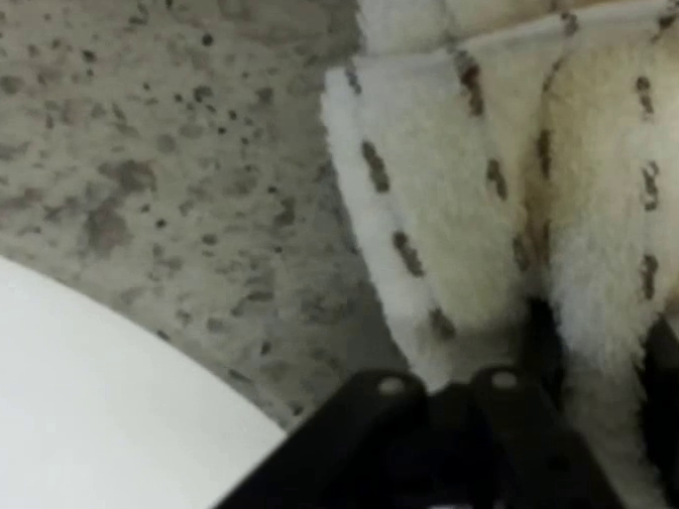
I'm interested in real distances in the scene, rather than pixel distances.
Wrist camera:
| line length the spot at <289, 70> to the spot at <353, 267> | 0.05 metres |
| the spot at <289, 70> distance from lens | 0.17 metres |
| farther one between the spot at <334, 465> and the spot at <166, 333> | the spot at <166, 333> |
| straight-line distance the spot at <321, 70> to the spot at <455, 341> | 0.07 metres |
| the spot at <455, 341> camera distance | 0.15 metres |
